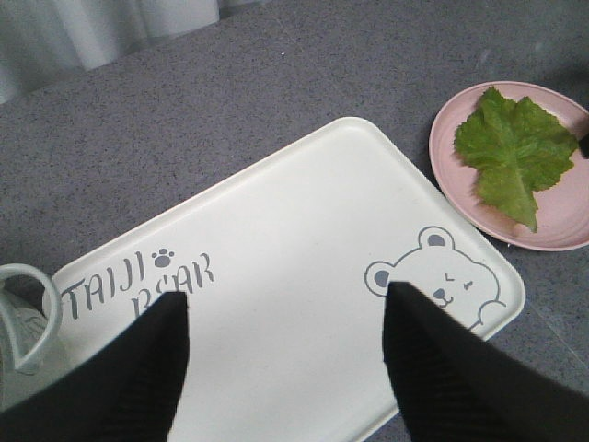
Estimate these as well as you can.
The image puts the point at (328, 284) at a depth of 0.419 metres.
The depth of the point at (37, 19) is 0.519 metres.
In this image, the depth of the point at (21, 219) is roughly 0.453 metres.
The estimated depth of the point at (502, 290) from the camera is 0.421 metres.
